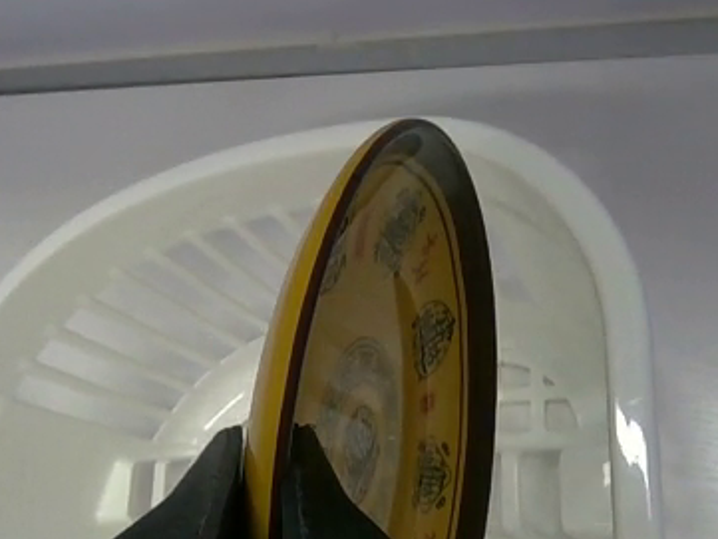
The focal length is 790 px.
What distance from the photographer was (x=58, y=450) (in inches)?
14.62

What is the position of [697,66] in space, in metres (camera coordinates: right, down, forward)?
(0.167, -0.100, 0.412)

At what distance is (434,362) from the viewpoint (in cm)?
20.0

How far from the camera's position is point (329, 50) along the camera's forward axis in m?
0.525

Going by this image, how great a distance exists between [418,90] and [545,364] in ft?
0.626

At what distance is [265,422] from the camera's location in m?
0.117

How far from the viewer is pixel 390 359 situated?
0.625 ft

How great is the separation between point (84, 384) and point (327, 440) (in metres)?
0.238

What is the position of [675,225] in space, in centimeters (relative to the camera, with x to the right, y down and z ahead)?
(14.9, -2.0, 38.7)

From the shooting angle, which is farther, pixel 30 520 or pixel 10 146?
pixel 10 146

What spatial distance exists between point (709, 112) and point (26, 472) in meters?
0.371

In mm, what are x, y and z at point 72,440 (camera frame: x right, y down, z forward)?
(-144, 86, 380)

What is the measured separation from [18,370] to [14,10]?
1.236ft

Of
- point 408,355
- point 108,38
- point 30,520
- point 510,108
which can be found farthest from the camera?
point 108,38

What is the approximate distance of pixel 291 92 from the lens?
1.736 ft

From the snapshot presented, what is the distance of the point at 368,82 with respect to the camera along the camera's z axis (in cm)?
50.2

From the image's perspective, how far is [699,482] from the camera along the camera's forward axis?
339 mm

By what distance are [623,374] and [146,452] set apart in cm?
32.4

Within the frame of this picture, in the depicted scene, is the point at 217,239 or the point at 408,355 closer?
the point at 408,355

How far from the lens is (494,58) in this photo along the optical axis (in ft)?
1.533

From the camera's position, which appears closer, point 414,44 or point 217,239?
point 217,239

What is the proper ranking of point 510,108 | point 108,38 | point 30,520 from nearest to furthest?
point 30,520 < point 510,108 < point 108,38

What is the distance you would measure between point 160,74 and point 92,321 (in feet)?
0.963
